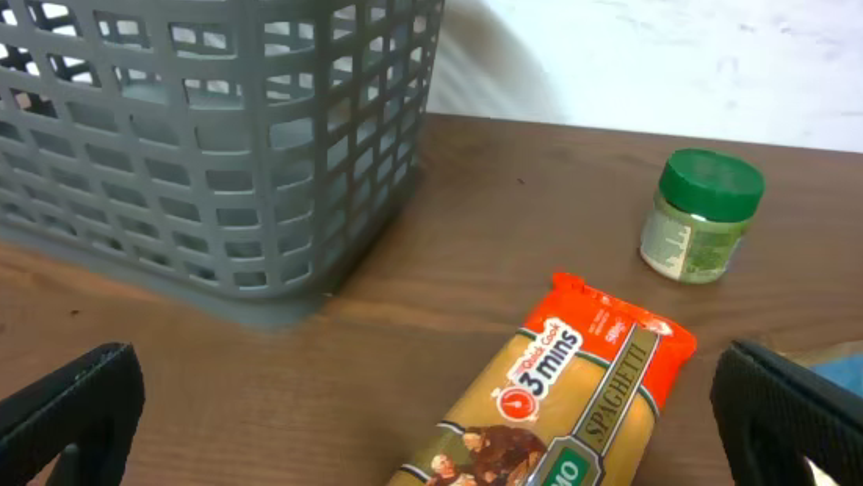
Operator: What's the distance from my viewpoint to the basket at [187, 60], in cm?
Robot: 21.6 cm
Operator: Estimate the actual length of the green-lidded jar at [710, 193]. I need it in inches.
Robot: 3.9 in
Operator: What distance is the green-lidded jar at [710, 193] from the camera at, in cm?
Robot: 34.0 cm
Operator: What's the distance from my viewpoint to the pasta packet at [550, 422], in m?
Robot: 0.244 m
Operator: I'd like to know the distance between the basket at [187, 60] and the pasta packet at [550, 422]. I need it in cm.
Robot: 23.3 cm
